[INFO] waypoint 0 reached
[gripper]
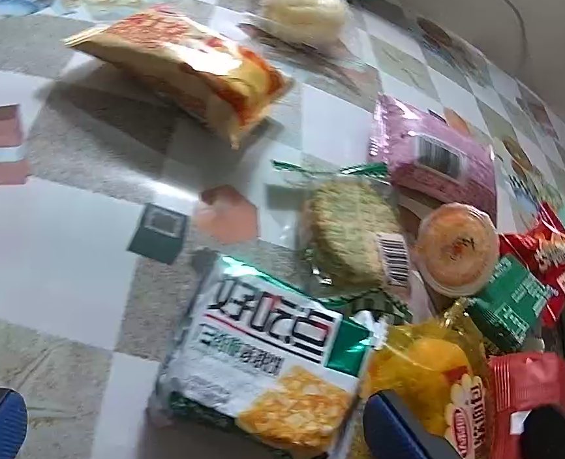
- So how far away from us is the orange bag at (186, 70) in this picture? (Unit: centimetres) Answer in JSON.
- {"answer_cm": 16.5}
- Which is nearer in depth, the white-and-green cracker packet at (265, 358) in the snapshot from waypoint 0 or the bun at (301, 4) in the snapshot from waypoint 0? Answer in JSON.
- {"answer": "white-and-green cracker packet"}
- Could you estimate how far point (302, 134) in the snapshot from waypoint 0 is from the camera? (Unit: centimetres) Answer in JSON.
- {"answer_cm": 22.2}
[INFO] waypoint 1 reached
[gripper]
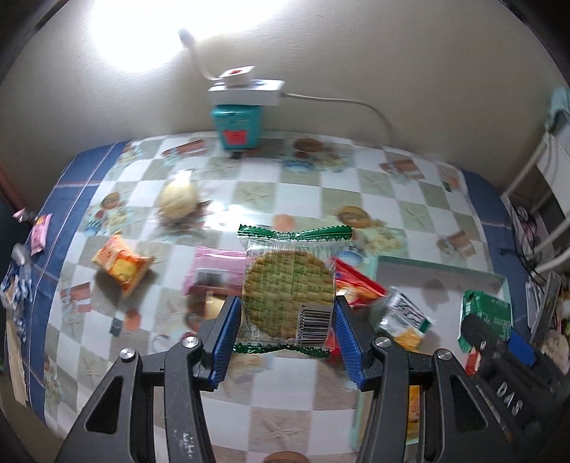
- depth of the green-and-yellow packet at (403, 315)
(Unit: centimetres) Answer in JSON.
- {"answer_cm": 21.2}
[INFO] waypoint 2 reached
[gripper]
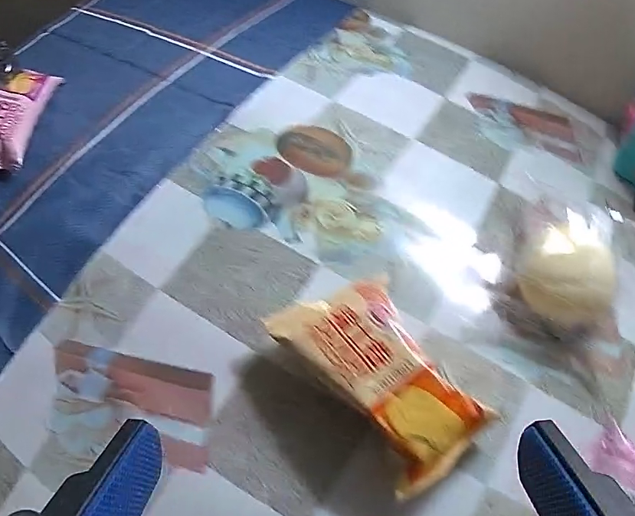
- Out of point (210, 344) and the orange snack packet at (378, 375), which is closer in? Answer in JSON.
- {"answer": "orange snack packet at (378, 375)"}
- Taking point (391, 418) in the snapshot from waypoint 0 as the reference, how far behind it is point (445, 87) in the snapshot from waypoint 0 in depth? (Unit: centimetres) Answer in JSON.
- {"answer_cm": 25.2}
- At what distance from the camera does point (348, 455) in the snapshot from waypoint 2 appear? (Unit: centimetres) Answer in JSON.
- {"answer_cm": 20.9}
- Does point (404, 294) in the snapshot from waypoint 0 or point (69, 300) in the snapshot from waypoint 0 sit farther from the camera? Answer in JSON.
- {"answer": "point (404, 294) in the snapshot from waypoint 0"}
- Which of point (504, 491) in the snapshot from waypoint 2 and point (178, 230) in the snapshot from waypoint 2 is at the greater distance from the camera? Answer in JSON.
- {"answer": "point (178, 230) in the snapshot from waypoint 2"}
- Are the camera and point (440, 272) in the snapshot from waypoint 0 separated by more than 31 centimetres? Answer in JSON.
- {"answer": false}
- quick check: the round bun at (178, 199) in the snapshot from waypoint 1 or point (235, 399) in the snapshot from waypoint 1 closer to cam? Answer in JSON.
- {"answer": "point (235, 399) in the snapshot from waypoint 1"}
